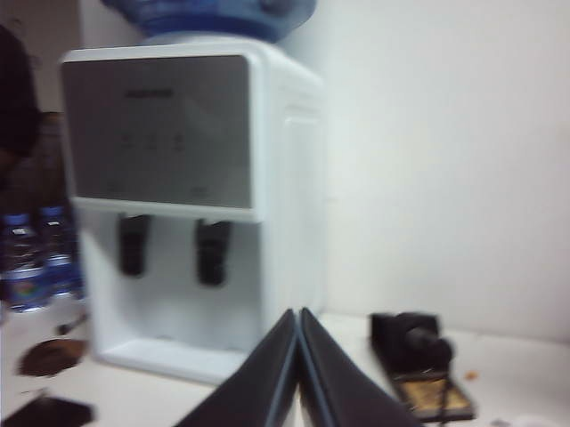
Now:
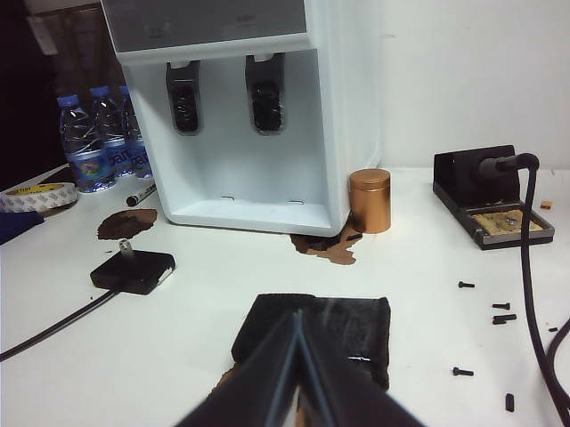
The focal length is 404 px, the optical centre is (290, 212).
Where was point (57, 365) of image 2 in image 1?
out of view
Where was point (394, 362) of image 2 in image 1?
out of view
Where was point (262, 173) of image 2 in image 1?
[201, 320]
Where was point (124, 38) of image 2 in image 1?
[83, 185]
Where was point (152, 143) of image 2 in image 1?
[94, 280]
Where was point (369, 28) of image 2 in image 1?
[315, 192]
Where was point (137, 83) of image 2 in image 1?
[89, 224]
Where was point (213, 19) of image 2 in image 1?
[170, 184]
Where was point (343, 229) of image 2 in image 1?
hidden
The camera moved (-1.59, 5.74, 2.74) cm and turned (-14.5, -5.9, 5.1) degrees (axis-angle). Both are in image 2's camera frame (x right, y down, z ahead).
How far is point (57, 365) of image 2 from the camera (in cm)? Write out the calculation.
Same point in image 1: out of view, so can't triangulate
Depth by eye ~ 33.9 cm
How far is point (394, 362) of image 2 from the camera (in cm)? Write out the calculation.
Same point in image 1: out of view, so can't triangulate
Depth by eye ~ 30.3 cm
